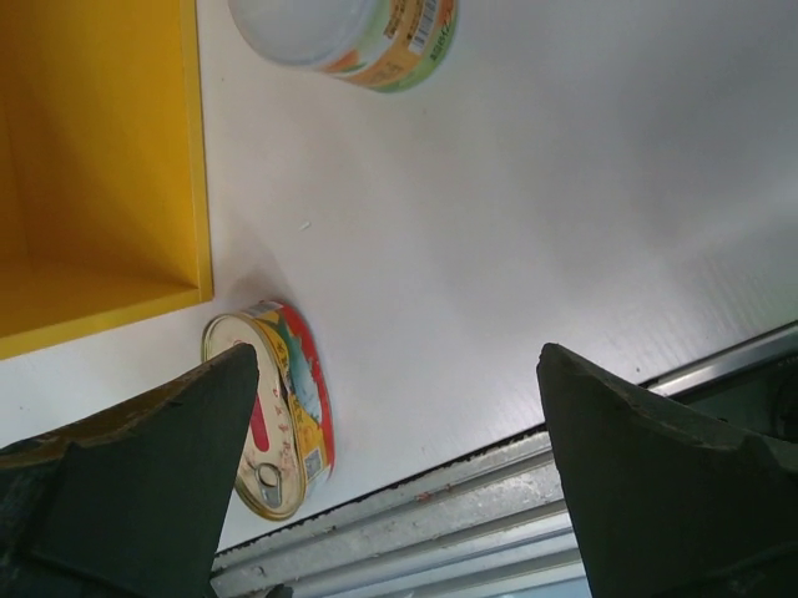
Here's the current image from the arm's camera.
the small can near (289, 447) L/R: left
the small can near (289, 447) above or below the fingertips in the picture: below
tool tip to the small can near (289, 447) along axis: 0.04 m
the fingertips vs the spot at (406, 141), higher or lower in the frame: lower
